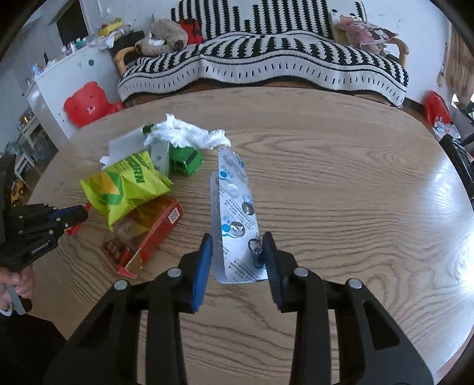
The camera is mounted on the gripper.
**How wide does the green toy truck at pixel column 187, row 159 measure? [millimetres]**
42

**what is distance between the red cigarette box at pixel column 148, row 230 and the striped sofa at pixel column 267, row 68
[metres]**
0.806

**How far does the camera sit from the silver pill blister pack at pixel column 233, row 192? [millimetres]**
134

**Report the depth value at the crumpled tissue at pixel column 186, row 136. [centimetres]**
21.4

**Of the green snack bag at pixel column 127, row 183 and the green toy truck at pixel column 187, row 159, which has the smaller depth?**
green snack bag

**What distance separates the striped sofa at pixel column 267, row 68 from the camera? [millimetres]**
657

